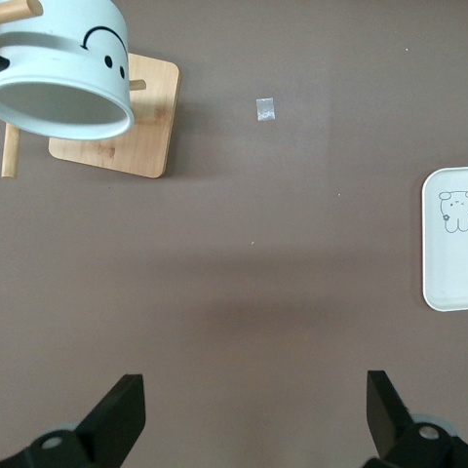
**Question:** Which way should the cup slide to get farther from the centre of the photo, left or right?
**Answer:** left

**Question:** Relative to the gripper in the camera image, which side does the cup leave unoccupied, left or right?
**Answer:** right

